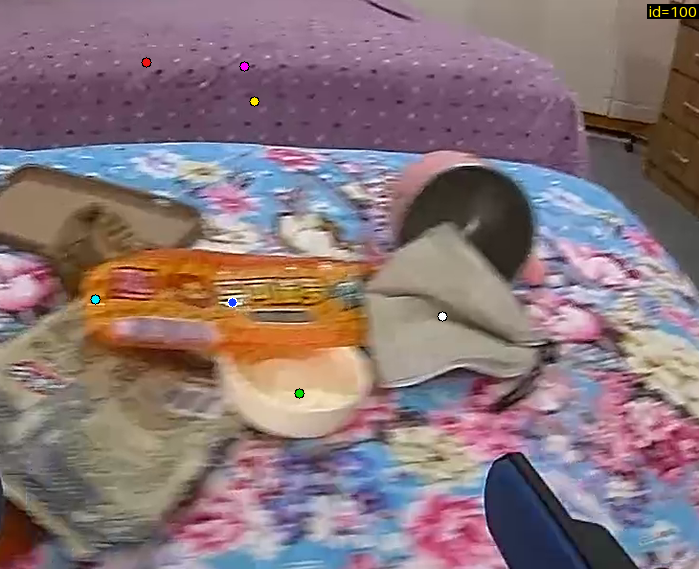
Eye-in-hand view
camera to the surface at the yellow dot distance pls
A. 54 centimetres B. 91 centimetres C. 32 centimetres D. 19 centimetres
B
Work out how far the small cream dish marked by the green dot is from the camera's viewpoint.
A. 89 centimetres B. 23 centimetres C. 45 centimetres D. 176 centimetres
B
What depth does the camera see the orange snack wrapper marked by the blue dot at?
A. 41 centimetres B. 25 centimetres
B
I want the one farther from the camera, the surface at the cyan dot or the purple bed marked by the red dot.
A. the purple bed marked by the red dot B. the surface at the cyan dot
A
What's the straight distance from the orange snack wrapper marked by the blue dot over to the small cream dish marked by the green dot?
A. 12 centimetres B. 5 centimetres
B
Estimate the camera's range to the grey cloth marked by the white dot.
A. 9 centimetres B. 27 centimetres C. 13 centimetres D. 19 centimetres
B
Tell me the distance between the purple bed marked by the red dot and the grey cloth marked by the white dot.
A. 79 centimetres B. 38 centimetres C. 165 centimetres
A
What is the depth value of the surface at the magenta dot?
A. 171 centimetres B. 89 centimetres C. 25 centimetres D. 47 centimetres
B
